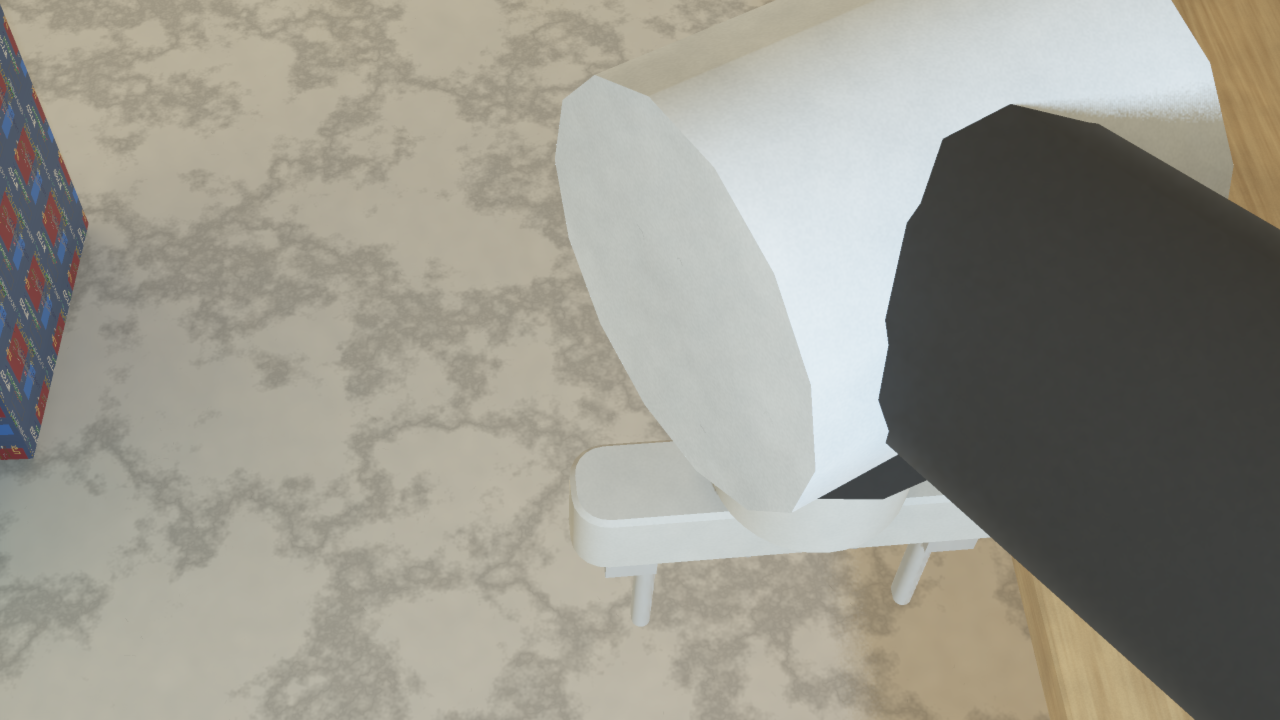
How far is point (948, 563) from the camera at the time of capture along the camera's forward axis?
58.69 inches

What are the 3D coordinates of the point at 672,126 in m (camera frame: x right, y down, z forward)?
(0.006, -0.047, 0.306)

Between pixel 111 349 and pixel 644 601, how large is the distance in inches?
50.42

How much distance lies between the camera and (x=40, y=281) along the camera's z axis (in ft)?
5.26

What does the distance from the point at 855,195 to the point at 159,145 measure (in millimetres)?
1688

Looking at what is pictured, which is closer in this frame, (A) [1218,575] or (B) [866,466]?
(A) [1218,575]

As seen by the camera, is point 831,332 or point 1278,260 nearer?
point 1278,260

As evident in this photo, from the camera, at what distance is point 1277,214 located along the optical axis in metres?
0.92

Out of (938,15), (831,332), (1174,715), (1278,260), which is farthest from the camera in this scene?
(1174,715)

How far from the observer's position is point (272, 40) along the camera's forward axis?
1.98 metres

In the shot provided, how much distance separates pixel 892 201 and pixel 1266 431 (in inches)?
3.44

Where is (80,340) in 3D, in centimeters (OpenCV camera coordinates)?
(-60.7, -2.1, 166.5)

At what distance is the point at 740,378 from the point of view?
0.33 m

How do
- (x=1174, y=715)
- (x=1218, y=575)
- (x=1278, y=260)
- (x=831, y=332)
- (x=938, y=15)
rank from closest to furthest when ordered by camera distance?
(x=1218, y=575), (x=1278, y=260), (x=831, y=332), (x=938, y=15), (x=1174, y=715)

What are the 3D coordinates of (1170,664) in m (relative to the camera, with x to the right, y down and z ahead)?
(0.091, 0.052, 0.264)

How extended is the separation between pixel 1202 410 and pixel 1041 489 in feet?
0.11

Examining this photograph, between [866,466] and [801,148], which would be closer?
[801,148]

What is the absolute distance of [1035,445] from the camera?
0.909 ft

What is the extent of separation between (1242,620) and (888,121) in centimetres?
11.9

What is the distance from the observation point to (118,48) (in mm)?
1968

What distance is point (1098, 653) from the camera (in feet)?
2.41

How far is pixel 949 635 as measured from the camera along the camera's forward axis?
1.44m

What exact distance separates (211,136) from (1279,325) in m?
1.75
